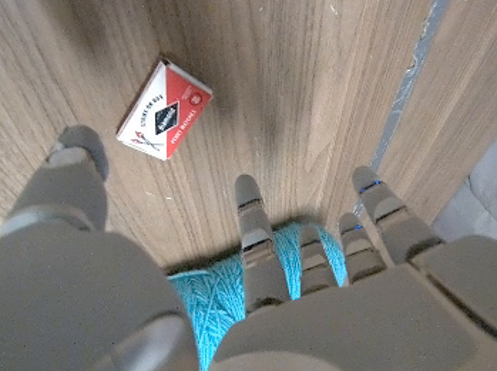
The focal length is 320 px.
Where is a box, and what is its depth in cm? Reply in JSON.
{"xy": [174, 97], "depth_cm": 19.0}
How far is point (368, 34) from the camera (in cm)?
24.2
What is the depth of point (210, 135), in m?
0.240
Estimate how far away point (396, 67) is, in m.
0.283
